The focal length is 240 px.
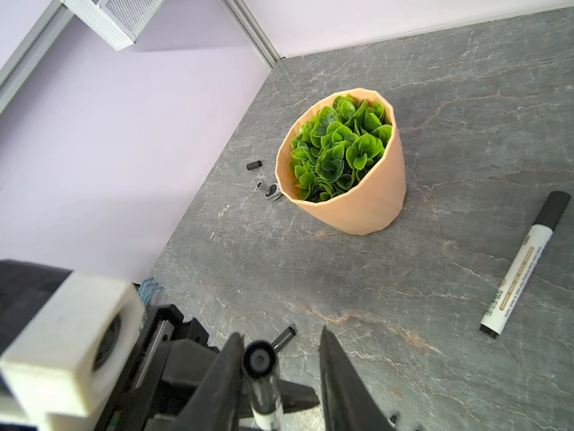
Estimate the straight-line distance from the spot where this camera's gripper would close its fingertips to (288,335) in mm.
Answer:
248

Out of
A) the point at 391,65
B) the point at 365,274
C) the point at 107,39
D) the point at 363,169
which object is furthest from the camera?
the point at 107,39

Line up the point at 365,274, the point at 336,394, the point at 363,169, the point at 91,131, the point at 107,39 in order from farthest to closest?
1. the point at 91,131
2. the point at 107,39
3. the point at 365,274
4. the point at 363,169
5. the point at 336,394

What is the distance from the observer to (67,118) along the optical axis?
1.546ft

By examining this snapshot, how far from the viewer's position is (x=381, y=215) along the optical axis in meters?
0.275

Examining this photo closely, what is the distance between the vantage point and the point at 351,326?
0.957 feet

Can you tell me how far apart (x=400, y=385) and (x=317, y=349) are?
9.4 centimetres

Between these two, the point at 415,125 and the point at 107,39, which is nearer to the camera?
the point at 415,125

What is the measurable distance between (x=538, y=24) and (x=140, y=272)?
0.864 metres

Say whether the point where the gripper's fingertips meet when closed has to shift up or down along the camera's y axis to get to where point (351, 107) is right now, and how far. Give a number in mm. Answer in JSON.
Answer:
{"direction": "up", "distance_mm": 156}

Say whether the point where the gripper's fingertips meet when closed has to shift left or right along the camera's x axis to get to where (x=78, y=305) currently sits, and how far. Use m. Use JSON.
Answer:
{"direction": "left", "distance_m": 0.063}

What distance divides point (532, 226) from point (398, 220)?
0.117 metres

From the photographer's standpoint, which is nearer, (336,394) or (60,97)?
(336,394)

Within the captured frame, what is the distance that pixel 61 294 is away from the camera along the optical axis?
3.04 inches

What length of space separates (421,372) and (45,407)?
10.83 inches

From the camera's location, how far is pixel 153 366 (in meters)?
0.131

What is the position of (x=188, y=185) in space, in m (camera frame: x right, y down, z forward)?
(-0.270, -0.077, 0.652)

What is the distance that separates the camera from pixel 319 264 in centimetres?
34.7

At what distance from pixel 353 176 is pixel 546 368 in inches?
8.11

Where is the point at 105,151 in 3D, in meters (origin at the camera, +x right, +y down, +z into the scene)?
(-0.404, -0.134, 0.523)

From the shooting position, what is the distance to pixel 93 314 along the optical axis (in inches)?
2.98

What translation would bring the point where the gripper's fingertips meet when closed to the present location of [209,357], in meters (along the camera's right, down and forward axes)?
(-0.039, 0.026, 0.039)

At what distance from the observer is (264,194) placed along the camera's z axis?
0.480m

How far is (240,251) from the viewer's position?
17.90 inches

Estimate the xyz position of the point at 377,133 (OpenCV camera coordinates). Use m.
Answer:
(0.092, -0.078, 0.246)

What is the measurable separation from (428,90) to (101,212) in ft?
2.258

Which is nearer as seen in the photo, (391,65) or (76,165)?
(391,65)
